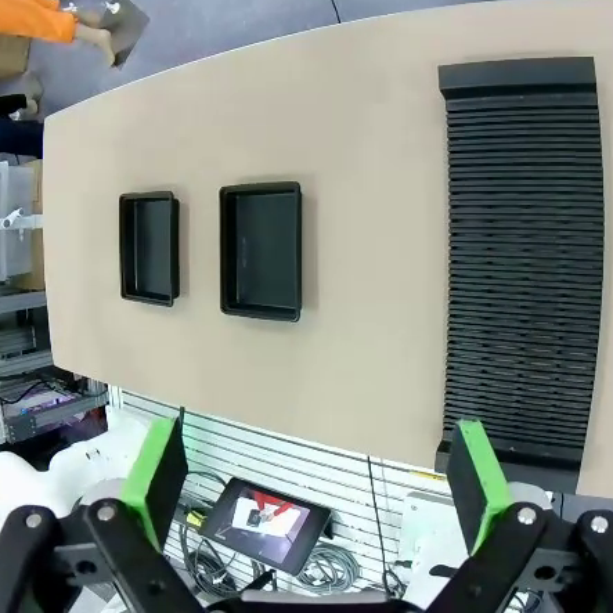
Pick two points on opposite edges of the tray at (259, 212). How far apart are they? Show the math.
Physical span ≈ 18.8 cm
Opposite edges: (260, 184), (260, 317)
Apparent span = 317 − 184 = 133 px
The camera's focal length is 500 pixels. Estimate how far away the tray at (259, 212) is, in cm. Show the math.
Depth = focal length × physical span / apparent span = 500 × 18.8 / 133 = 70.7 cm
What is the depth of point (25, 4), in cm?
163.0
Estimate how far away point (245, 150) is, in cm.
71.5
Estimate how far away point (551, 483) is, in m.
0.496
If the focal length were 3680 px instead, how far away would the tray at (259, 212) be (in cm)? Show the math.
Depth = focal length × physical span / apparent span = 3680 × 18.8 / 133 = 520.2 cm
